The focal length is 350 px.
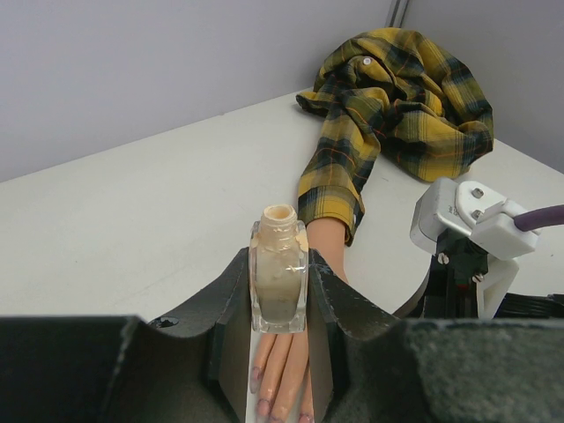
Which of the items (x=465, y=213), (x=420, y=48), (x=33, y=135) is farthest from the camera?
(x=420, y=48)

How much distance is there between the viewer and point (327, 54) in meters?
0.699

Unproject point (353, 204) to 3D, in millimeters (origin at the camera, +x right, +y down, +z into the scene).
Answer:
(87, -16, 429)

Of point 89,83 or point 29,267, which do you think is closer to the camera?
point 29,267

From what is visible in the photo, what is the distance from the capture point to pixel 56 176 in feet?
1.528

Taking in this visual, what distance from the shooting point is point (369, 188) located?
1.683ft

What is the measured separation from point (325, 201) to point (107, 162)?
0.321m

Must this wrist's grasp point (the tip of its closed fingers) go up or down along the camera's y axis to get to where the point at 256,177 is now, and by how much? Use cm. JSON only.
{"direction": "up", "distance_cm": 7.4}

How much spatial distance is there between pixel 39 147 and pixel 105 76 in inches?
5.11

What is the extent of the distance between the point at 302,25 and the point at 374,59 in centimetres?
14.2

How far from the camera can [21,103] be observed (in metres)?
0.415

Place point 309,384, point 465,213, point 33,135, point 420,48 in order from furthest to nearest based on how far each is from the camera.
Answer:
point 420,48, point 33,135, point 309,384, point 465,213

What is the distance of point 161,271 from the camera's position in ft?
1.234

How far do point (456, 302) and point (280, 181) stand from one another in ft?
1.120

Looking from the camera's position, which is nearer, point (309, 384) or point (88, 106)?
point (309, 384)

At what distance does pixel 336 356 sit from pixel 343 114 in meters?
0.538

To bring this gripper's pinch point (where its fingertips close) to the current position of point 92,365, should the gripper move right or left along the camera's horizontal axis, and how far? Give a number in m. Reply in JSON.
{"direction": "left", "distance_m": 0.016}

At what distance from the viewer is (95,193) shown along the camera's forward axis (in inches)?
17.76

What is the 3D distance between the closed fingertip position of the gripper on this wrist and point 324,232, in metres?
0.242

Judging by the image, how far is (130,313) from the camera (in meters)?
0.339

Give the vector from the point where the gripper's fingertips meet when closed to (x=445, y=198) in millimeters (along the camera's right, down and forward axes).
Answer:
(83, -26, 24)

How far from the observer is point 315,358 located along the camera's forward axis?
3.88 inches

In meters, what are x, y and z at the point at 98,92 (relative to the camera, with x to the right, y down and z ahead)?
(-0.251, -0.169, 0.463)

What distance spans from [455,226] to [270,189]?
0.345 meters

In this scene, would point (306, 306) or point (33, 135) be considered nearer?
point (306, 306)

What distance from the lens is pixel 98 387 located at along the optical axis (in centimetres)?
3.0

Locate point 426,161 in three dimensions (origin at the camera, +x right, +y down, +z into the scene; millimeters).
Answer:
(213, -82, 512)
